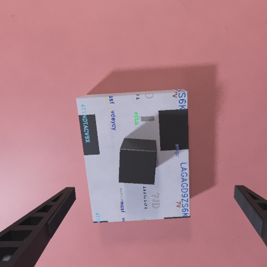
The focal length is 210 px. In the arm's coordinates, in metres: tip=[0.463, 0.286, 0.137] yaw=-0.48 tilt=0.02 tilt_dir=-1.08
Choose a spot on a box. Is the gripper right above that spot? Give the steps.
Box: at (136, 123)
Spot straight below the gripper: (152, 128)
Error right in the picture ≈ -0.019 m
Error up in the picture ≈ 0.007 m
Picture right, in the arm's axes = (cos(yaw), sin(yaw)) = (cos(-0.48), sin(-0.48)) = (0.887, -0.462)
Picture up, in the arm's axes = (-sin(yaw), cos(yaw)) = (0.462, 0.887)
Move = error right × picture right + error up × picture up = -0.019 × (0.887, -0.462) + 0.007 × (0.462, 0.887) = (-0.014, 0.015) m
New position = tip + move = (0.463, 0.286) + (-0.014, 0.015) = (0.449, 0.301) m
Distance to move = √((-0.014)² + 0.015²) = 0.021 m
Lined up (within 0.02 m)? 0.021 ≥ 0.02, so no
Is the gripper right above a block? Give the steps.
Block: at (137, 161)
Spot straight below the gripper: (152, 128)
Error right in the picture ≈ -0.015 m
Error up in the picture ≈ -0.025 m
Picture right, in the arm's axes = (cos(yaw), sin(yaw)) = (cos(-0.48), sin(-0.48)) = (0.887, -0.462)
Picture up, in the arm's axes = (-sin(yaw), cos(yaw)) = (0.462, 0.887)
Move = error right × picture right + error up × picture up = -0.015 × (0.887, -0.462) + (-0.025) × (0.462, 0.887) = (-0.025, -0.015) m
New position = tip + move = (0.463, 0.286) + (-0.025, -0.015) = (0.438, 0.271) m
Distance to move = √((-0.025)² + (-0.015)²) = 0.029 m
Lined up (within 0.02 m)? 0.029 ≥ 0.02, so no
